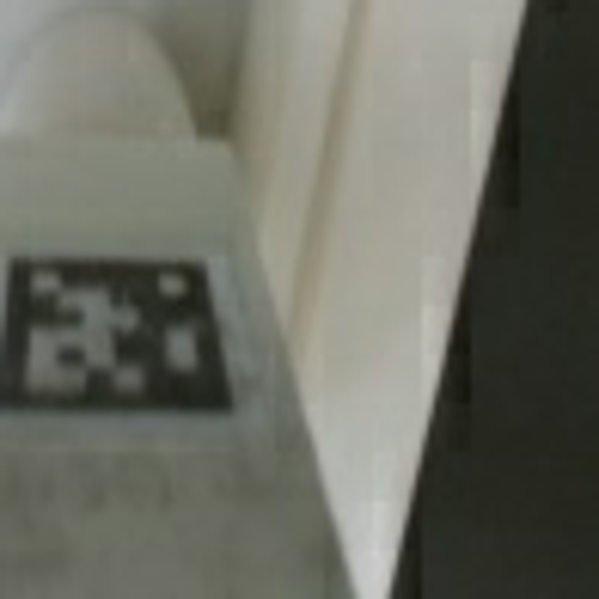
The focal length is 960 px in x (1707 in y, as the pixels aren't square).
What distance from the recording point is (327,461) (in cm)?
13.9

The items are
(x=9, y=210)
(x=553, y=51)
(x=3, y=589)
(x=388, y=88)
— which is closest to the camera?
(x=3, y=589)

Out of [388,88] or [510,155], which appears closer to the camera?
[388,88]

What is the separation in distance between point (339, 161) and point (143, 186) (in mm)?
32

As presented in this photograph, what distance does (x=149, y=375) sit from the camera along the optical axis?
0.08 meters

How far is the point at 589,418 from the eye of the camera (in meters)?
0.18

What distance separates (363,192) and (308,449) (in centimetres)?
5.5

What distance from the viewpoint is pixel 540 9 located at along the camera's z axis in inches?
6.42

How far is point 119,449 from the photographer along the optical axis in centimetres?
7.5

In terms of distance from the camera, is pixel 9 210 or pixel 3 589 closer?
pixel 3 589

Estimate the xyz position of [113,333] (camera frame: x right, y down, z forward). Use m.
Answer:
(-0.017, 0.002, 0.086)

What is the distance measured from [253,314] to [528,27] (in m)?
0.09

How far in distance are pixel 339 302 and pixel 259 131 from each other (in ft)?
0.06

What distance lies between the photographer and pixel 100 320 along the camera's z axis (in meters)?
0.09

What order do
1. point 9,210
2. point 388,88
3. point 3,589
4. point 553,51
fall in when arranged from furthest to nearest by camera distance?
point 553,51, point 388,88, point 9,210, point 3,589

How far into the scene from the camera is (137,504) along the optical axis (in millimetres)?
71

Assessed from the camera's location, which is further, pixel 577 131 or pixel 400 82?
pixel 577 131

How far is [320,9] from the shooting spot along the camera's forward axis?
0.405ft

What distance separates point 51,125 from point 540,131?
84 mm

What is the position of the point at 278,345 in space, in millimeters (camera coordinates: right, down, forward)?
(-2, 2, 87)

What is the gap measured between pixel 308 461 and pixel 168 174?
0.129 ft

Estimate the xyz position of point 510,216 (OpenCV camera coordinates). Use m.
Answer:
(0.036, -0.008, 0.170)

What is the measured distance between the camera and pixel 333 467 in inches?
5.47
